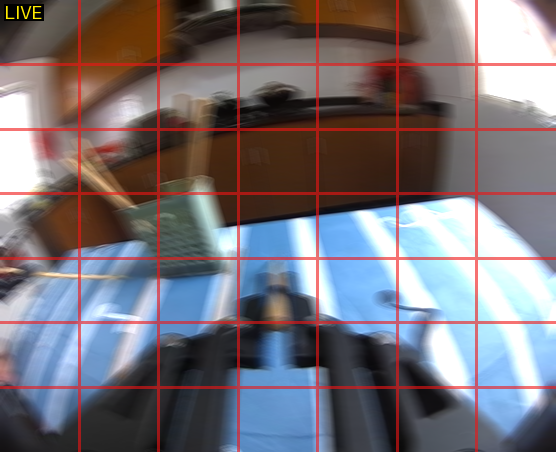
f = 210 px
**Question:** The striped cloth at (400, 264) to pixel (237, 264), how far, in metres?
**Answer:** 0.26 m

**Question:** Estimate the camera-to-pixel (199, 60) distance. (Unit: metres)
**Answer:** 1.39 m

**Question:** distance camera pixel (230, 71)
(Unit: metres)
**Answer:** 1.48 m

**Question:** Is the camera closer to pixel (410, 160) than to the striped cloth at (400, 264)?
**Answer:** no

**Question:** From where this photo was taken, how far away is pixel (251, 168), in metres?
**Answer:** 1.39 m

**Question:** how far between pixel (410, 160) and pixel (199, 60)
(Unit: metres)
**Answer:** 1.96 m

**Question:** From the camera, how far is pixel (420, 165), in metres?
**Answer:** 1.38 m

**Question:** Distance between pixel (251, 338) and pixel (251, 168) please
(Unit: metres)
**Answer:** 1.40 m

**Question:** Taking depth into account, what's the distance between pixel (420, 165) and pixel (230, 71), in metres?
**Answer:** 1.76 m

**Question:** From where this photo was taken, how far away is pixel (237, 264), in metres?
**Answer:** 0.34 m

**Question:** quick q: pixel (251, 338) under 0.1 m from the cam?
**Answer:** yes

